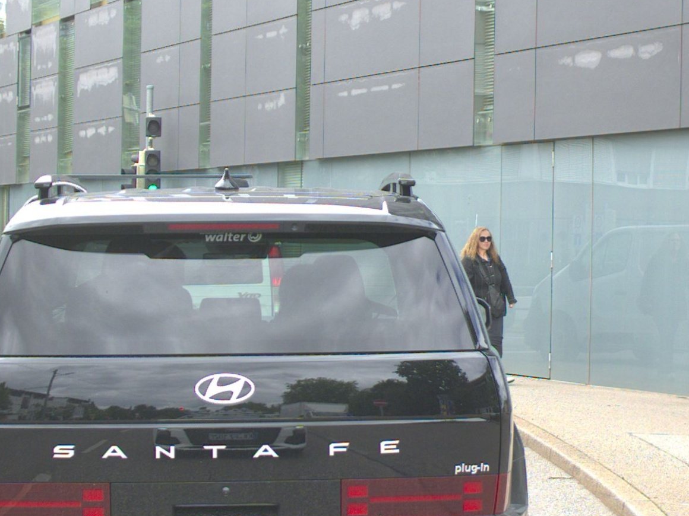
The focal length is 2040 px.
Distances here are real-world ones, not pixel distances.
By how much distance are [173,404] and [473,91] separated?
19859mm

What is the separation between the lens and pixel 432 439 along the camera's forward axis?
5638 millimetres

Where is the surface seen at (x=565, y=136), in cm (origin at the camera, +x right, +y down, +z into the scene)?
(254, -139, 2339)

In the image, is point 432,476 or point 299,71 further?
point 299,71

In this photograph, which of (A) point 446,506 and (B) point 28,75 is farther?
(B) point 28,75

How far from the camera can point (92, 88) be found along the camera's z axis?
40.3 m

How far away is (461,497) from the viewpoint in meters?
5.75

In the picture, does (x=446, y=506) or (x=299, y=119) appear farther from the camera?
(x=299, y=119)

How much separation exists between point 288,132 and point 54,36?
43.0ft

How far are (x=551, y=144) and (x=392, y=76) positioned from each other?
4318mm

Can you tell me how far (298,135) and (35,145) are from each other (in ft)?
47.7

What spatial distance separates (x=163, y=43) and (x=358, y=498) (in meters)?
30.8

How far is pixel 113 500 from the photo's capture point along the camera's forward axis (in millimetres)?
5618

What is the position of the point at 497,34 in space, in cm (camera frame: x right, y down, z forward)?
(188, -273, 2499)

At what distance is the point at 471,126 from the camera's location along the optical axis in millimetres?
25452

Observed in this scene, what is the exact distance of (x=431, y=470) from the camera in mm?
5741

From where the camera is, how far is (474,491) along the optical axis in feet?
18.8

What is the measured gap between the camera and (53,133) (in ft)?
139

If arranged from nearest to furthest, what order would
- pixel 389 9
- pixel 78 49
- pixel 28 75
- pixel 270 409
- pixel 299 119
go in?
pixel 270 409, pixel 389 9, pixel 299 119, pixel 78 49, pixel 28 75

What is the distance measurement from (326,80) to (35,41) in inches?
607

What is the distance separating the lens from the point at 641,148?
2218cm

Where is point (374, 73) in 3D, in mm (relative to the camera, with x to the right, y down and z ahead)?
(417, -2528, 28063)

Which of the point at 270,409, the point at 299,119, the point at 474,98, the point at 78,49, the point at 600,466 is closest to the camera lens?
the point at 270,409
